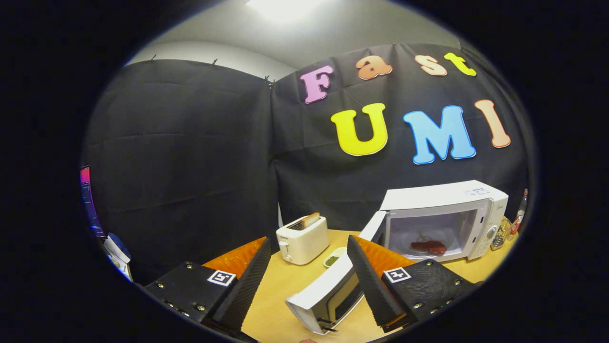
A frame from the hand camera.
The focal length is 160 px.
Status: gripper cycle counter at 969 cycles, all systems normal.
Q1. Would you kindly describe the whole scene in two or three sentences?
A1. A two-jawed gripper with orange and black fingers reaches over a light wooden table holding white kitchen appliances, one of which has its door open. Black cloth hangs behind the table, with large colourful letters spelling "Fast UMI" on it. A bright light shines from the ceiling above.

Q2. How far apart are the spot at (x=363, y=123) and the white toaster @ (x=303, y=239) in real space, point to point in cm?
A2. Roughly 68.5 centimetres.

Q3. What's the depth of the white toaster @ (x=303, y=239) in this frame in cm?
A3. Roughly 46.3 centimetres.

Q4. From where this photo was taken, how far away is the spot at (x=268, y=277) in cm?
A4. Roughly 41.1 centimetres.

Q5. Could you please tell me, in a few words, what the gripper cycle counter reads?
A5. 969 cycles

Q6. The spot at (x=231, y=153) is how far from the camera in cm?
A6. Roughly 76.6 centimetres.

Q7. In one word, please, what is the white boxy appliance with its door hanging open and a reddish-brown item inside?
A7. Microwave

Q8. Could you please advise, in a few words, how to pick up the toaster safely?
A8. Unplug, let cool, grip both sides.

